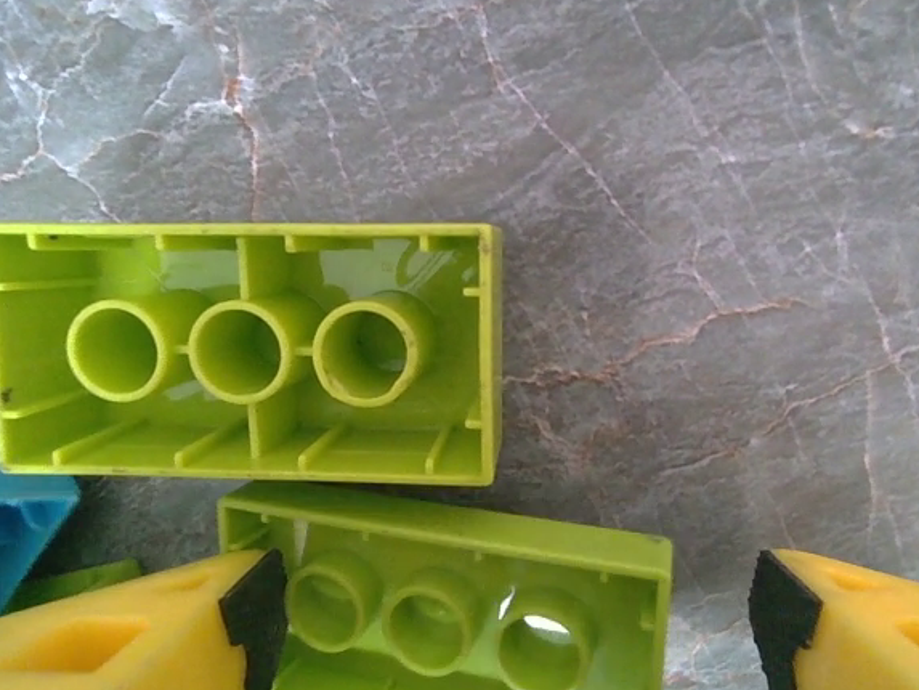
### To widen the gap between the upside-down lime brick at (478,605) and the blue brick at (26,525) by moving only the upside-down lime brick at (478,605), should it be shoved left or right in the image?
right

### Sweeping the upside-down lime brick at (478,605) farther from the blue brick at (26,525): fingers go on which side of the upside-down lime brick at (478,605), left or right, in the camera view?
left

